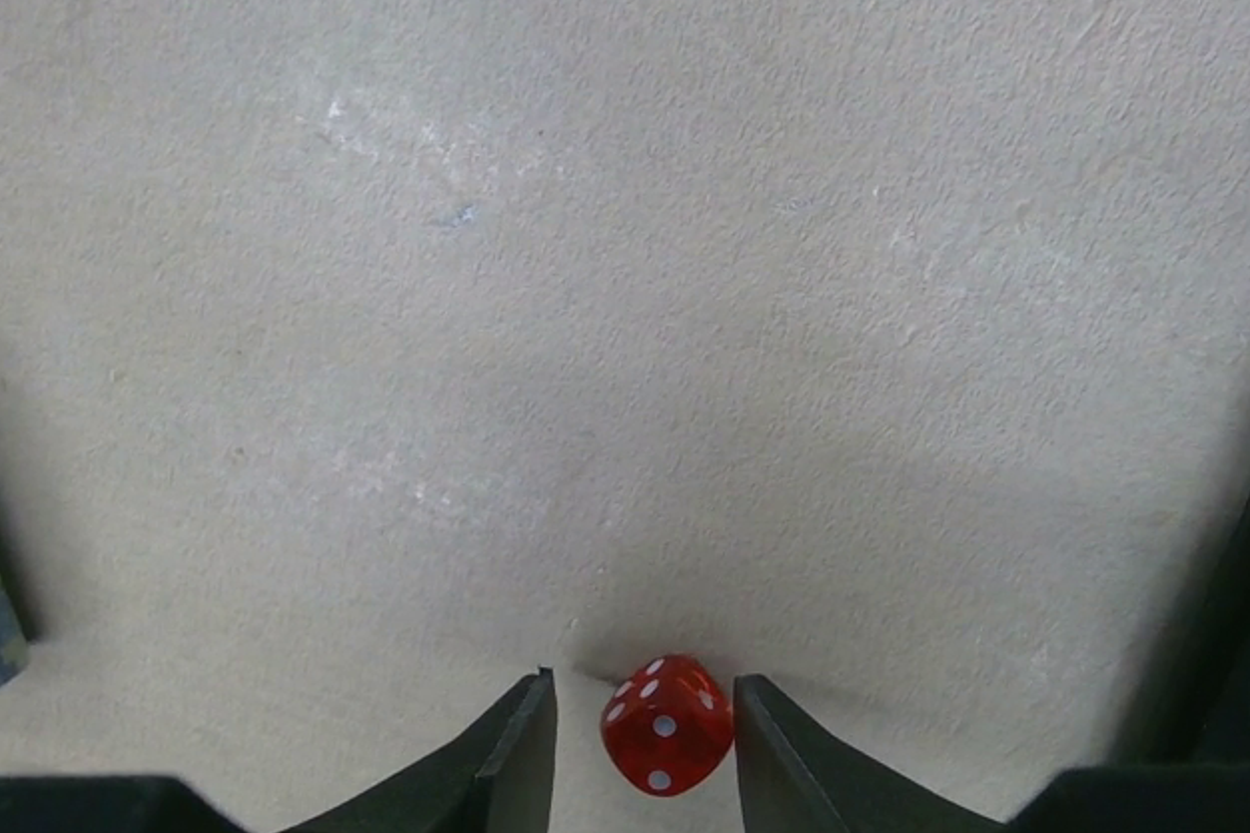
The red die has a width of 2.3 centimeters.
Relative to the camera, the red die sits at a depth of 14.8 centimeters.
